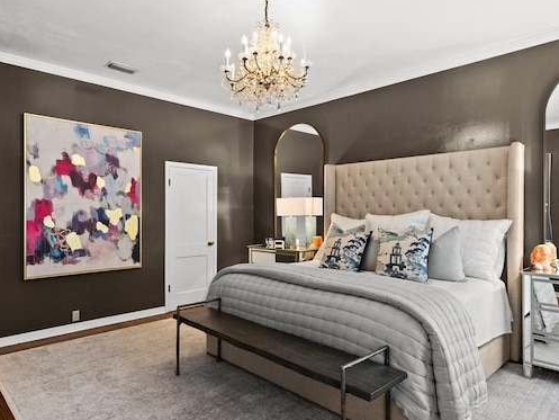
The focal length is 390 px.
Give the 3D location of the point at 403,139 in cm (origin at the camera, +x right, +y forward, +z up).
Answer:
(137, 450, 79)

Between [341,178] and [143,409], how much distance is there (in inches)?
133

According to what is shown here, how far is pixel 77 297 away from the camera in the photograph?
419cm

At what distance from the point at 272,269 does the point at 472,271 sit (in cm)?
168

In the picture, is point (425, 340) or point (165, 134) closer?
point (425, 340)

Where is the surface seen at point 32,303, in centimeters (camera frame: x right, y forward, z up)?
(-257, 386, -97)

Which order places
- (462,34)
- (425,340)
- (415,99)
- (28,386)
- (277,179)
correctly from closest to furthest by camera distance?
1. (425,340)
2. (28,386)
3. (462,34)
4. (415,99)
5. (277,179)

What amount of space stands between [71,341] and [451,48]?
4.69m

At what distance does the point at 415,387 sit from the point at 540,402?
1.31 metres

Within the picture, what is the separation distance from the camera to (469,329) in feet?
8.13

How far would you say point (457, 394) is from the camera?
6.93ft

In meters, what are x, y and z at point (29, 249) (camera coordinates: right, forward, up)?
(-2.55, 3.80, -0.40)

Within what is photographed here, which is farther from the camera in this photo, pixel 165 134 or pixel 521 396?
pixel 165 134

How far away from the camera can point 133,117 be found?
469 cm

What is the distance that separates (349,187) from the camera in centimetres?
484

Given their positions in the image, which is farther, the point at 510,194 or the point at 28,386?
the point at 510,194

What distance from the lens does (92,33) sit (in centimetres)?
328

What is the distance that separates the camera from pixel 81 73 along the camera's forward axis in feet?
13.7

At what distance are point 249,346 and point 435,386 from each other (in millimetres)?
1085

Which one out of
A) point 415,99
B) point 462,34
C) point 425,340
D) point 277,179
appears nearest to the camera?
point 425,340

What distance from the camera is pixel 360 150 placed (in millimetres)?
4892

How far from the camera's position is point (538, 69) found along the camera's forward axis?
363 cm

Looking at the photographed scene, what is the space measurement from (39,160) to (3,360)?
195 centimetres
